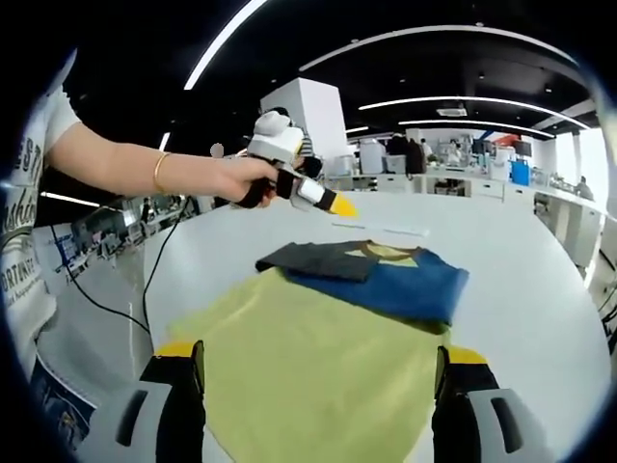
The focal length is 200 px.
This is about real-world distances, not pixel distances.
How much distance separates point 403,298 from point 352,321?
7.7 cm

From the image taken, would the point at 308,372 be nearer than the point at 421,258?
Yes

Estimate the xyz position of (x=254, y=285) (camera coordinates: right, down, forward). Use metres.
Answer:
(-0.115, 0.067, 0.358)

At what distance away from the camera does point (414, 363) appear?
167mm

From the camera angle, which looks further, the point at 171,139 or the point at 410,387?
the point at 171,139

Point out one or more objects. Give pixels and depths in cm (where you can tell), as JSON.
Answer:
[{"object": "yellow-green template", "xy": [308, 371], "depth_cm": 18.5}, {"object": "white table", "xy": [540, 289]}]

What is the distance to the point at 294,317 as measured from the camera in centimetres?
27.0

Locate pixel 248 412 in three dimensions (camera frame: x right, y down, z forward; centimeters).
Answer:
(-6.6, 15.6, 14.1)

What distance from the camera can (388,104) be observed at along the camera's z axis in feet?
12.595

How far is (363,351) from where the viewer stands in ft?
0.650

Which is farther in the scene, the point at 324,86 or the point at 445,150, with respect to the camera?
the point at 445,150

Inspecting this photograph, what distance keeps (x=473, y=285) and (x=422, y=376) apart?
0.185 metres

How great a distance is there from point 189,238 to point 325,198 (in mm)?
833

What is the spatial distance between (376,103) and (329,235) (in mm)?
4965

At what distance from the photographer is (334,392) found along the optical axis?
0.158 meters

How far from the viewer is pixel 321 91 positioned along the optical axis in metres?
2.602

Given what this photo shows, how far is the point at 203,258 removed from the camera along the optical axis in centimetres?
54.2

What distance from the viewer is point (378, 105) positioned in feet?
12.773
